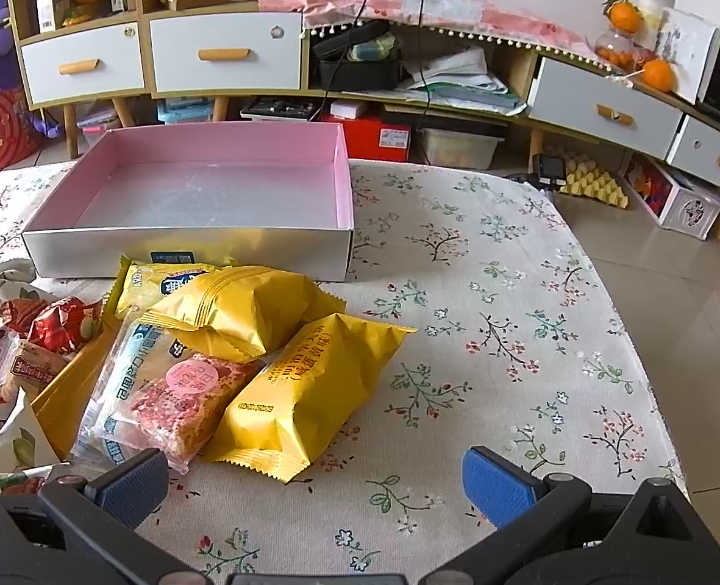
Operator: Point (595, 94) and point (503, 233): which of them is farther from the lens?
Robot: point (595, 94)
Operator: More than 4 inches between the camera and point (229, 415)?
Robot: Yep.
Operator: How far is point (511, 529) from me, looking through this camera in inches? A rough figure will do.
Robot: 3
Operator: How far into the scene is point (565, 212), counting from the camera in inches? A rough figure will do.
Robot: 43
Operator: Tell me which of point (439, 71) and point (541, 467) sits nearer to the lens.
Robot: point (541, 467)
